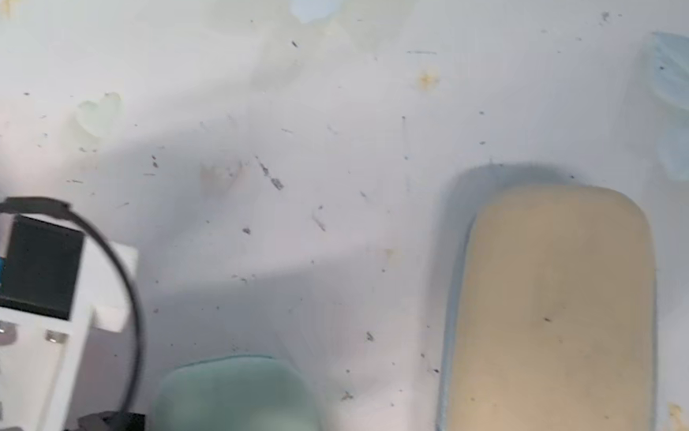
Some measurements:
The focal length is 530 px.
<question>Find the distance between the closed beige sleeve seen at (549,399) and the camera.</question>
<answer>approximately 23.4 cm</answer>
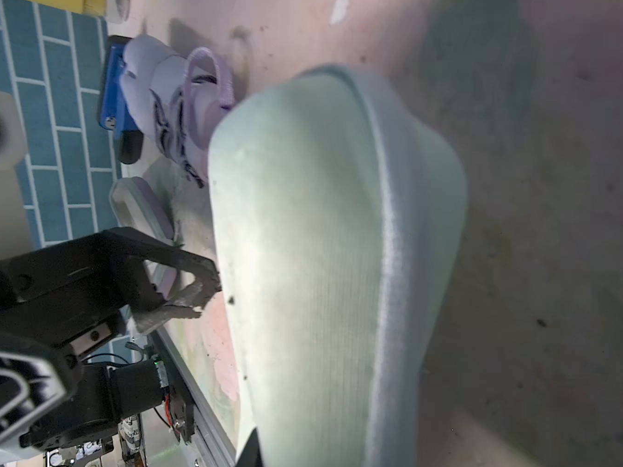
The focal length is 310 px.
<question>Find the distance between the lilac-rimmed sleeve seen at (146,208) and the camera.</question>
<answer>approximately 32.8 cm</answer>
